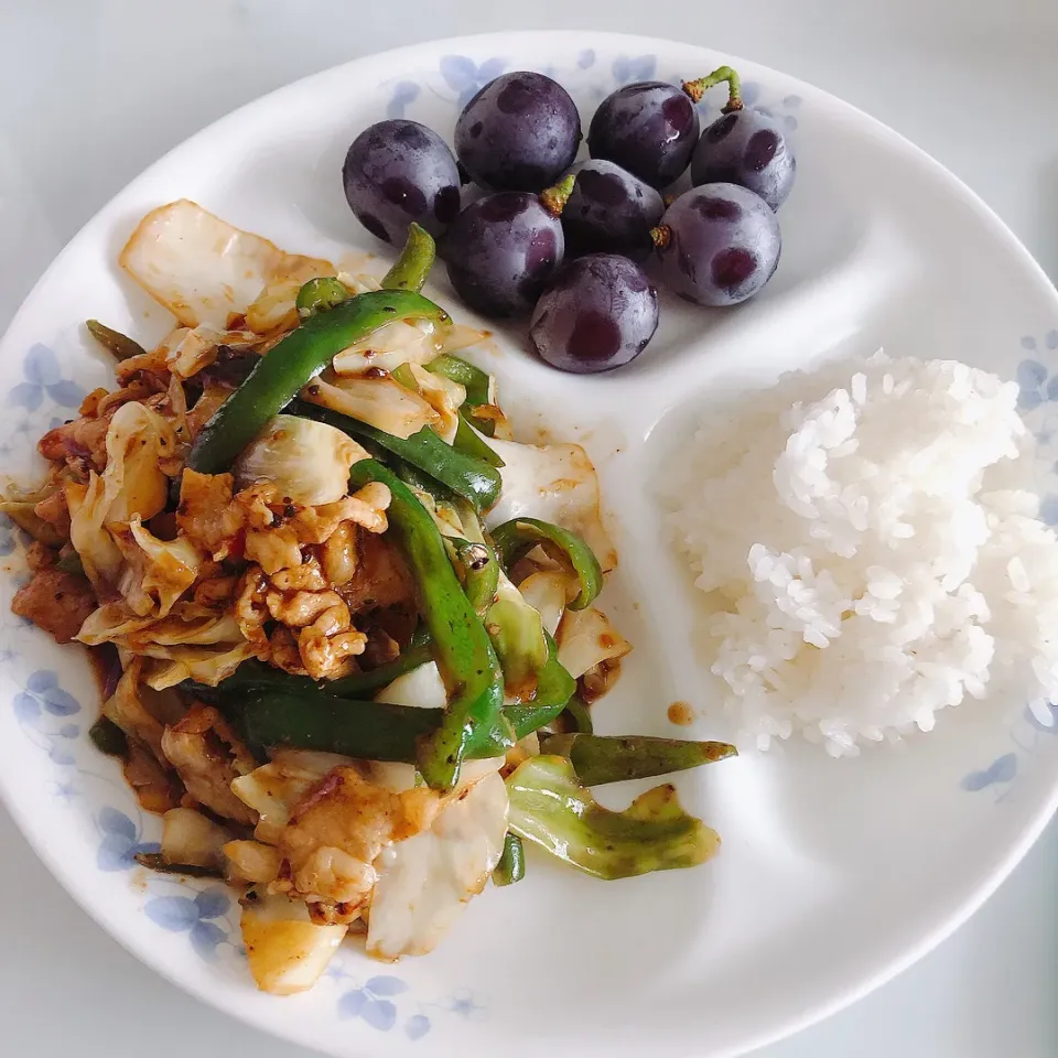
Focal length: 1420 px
I'd like the distance from the camera to the grape cluster. Answer in centimetres. Leave out the unit.

30.5

I'd like the distance from the camera to the glossy vegetable seen at (446, 634). Answer in centimetres. Leave out the unit.

24.7

I'd like the distance from the camera to the round dark grape seen at (518, 133). Answer in centimetres. Leave out the unit.

29.7

I'd like the distance from the camera to the purple grape seen at (505, 250). Answer in centimetres. Leave out the unit.

29.3

I'd like the distance from the camera to pixel (195, 298). Answer in centimetres. Leave out the unit.

29.7

I'd like the distance from the camera to the browned meat piece seen at (209, 762). Answer in centimetres. Leave out the unit.

26.3

Tell me how far into the scene pixel (391, 755) sits, measured from the camera. Answer in centimetres. Leave out the unit.

25.1

Which of these two is further from the camera: pixel (455, 741), pixel (688, 810)?

pixel (688, 810)

